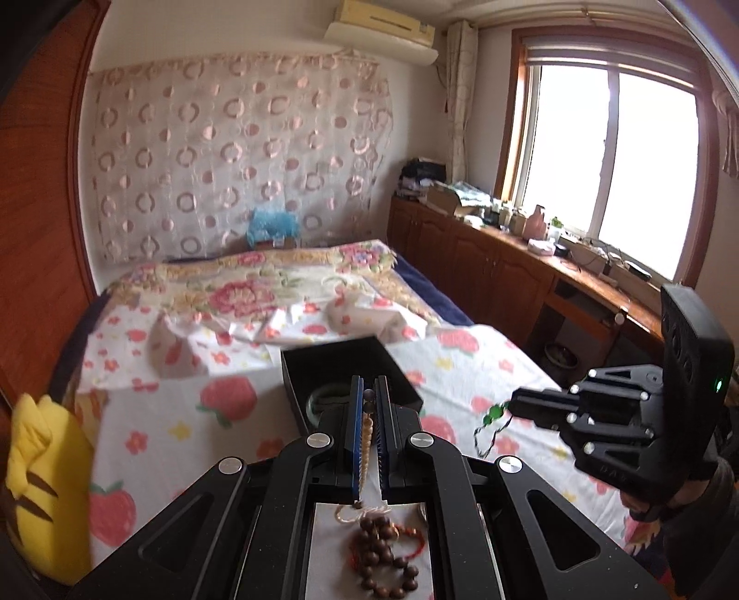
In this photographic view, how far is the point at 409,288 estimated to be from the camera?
1268 mm

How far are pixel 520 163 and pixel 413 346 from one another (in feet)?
6.444

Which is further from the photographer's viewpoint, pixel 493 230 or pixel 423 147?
pixel 423 147

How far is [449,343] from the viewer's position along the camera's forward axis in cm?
48.2

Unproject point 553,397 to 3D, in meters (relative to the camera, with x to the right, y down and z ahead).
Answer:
(0.131, 0.059, 0.165)

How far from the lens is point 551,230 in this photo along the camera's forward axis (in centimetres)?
139.9

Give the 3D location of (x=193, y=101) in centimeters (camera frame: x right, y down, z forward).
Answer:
(-114.9, -139.6, 119.3)

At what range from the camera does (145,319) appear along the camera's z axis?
2.547 feet

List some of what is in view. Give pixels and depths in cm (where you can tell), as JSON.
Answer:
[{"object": "wooden bracelet", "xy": [385, 558]}, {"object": "green stone", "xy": [497, 410], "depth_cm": 19.5}]

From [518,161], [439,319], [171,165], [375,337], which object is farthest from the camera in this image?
[518,161]

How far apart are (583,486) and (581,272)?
131.0 centimetres

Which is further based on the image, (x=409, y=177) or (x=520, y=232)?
(x=409, y=177)

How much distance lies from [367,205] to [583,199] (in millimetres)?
1638

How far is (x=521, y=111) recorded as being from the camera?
56.74 inches

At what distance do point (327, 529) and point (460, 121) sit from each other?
7.830 ft

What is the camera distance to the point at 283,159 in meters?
1.741

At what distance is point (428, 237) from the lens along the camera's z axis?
196.3 centimetres

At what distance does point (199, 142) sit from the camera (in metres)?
1.382
